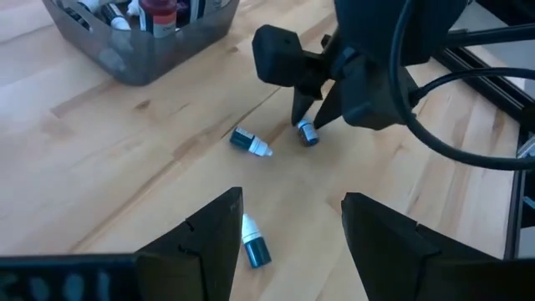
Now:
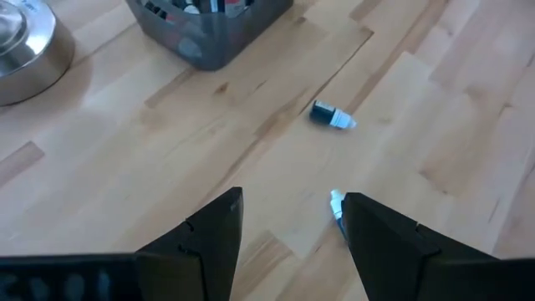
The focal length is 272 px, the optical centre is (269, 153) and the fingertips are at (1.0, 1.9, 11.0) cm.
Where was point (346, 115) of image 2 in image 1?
[263, 144]
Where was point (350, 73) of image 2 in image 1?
[272, 106]
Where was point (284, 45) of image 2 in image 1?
[214, 71]
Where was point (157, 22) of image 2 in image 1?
[77, 28]
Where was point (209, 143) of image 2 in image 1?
[122, 159]
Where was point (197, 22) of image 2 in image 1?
[125, 36]
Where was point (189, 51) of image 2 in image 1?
[111, 62]
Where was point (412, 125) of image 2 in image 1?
[322, 159]
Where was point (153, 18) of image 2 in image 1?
[73, 24]
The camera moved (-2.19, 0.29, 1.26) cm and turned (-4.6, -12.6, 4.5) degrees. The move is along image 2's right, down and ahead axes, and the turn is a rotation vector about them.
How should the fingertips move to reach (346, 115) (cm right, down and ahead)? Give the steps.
In image 1: (263, 144)
Lens distortion: small
With the camera's turn undone = (263, 144) rotated by (4.6, 12.6, -4.5) degrees = (322, 120)
Disparity in x = 322 - 346 = -24 px
Pixels from centre = 322 - 269 = 53 px
Depth = (focal length * move right - pixels from centre * move ahead) / disparity = (272 * (-2.19) - 53 * 1.26) / (-24) = (-595.68 - 66.78) / (-24) = -662.46 / (-24) = 27.6 cm
Right of the camera = (x - centre x) * depth / focal length = (346 - 269) * 27.6 / 272 = 7.8 cm
Down from the camera = (y - centre y) * depth / focal length = (115 - 153) * 27.6 / 272 = -3.9 cm
From the fingertips = (right, down, depth) - fingertips = (7.8, -3.9, 27.6) - (1.0, 1.9, 11.0) = (6.8, -5.8, 16.6) cm
Between the fingers? no
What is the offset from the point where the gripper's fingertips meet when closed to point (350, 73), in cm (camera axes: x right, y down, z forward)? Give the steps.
In image 1: (272, 106)
Lens distortion: small
With the camera's turn undone = (272, 106) rotated by (4.6, 12.6, -4.5) degrees = (329, 79)
Disparity in x = 329 - 350 = -21 px
Pixels from centre = 329 - 269 = 60 px
Depth = (focal length * move right - pixels from centre * move ahead) / disparity = (272 * (-2.19) - 60 * 1.26) / (-21) = (-595.68 - 75.6) / (-21) = -671.28 / (-21) = 32.0 cm
Right of the camera = (x - centre x) * depth / focal length = (350 - 269) * 32.0 / 272 = 9.5 cm
Down from the camera = (y - centre y) * depth / focal length = (73 - 153) * 32.0 / 272 = -9.4 cm
From the fingertips = (right, down, depth) - fingertips = (9.5, -9.4, 32.0) - (1.0, 1.9, 11.0) = (8.5, -11.3, 21.0) cm
Between the fingers? no
